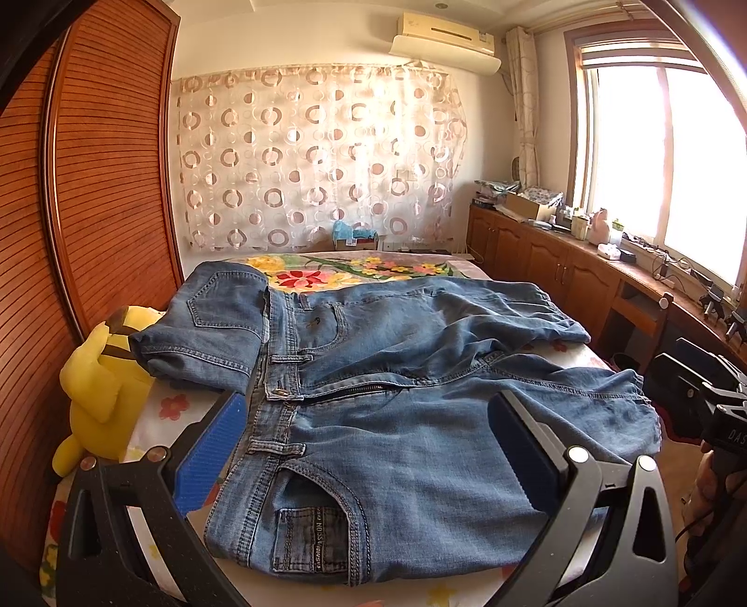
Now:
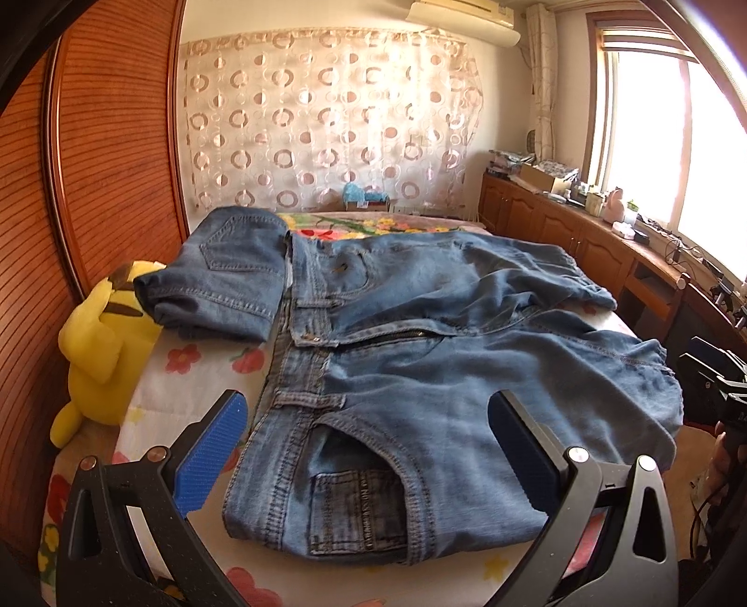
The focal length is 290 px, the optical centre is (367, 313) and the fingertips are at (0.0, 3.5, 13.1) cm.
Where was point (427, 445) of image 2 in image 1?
[371, 489]
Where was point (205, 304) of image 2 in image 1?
[191, 362]
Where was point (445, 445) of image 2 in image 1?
[388, 489]
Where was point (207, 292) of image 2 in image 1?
[192, 351]
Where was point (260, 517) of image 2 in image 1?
[233, 540]
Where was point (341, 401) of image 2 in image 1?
[301, 449]
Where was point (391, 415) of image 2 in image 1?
[343, 462]
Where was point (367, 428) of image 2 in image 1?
[321, 473]
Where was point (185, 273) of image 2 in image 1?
[173, 333]
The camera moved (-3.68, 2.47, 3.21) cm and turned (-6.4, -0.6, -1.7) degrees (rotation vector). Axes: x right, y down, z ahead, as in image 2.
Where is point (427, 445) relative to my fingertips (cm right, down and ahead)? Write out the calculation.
In image 1: (371, 489)
Lens distortion: too large to triangulate
Depth ≈ 17.2 cm
Right of the camera ≈ 3.9 cm
Down from the camera ≈ 8.6 cm
From the fingertips = (right, down, depth) - fingertips = (3.9, 8.6, 17.2) - (0.0, 3.5, 13.1) = (3.9, 5.1, 4.1) cm
Would closing now pinch that exact spot? no
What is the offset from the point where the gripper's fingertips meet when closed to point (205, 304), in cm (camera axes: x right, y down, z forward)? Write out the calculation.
In image 1: (191, 362)
Lens distortion: too large to triangulate
Depth ≈ 24.3 cm
Right of the camera ≈ -15.2 cm
Down from the camera ≈ -0.9 cm
From the fingertips = (right, down, depth) - fingertips = (-15.2, -0.9, 24.3) - (0.0, 3.5, 13.1) = (-15.2, -4.4, 11.2) cm
Would closing now pinch that exact spot? no
